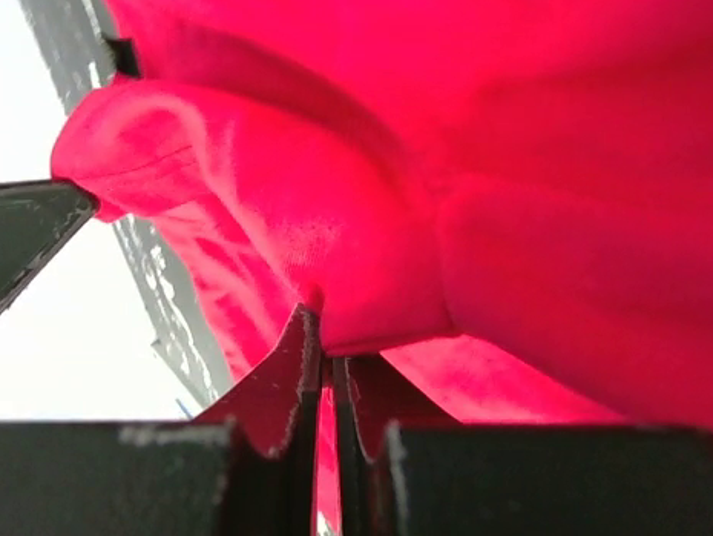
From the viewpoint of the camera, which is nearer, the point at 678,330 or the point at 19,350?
the point at 678,330

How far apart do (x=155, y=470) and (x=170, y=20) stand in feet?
0.590

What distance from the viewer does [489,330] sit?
0.120m

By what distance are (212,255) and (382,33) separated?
0.595 feet

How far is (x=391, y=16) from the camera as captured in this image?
110 millimetres

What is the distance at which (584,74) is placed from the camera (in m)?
0.091

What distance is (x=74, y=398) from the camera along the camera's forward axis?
2.018ft

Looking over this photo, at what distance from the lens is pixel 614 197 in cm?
9.6

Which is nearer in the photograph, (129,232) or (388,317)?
(388,317)

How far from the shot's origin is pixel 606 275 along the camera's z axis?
0.332ft

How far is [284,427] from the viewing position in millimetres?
74

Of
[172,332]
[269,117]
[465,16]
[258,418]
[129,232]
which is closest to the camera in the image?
[258,418]

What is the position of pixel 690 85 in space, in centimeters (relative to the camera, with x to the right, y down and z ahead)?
(4.6, -2.5, 8.2)

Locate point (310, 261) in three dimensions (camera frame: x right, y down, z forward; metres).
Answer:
(-0.010, -0.001, 0.128)

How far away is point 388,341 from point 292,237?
3.3cm

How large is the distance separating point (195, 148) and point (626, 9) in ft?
0.365

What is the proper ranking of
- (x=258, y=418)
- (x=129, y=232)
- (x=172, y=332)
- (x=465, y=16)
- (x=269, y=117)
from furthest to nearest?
(x=172, y=332)
(x=129, y=232)
(x=269, y=117)
(x=465, y=16)
(x=258, y=418)

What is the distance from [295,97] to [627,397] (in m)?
0.098

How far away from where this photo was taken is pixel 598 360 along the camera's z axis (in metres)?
0.106

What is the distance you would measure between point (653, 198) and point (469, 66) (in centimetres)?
3.7

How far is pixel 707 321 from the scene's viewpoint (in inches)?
3.70

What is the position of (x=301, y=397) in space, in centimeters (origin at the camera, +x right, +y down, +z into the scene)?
(-0.8, 1.9, 8.8)

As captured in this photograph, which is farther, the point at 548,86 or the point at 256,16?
the point at 256,16
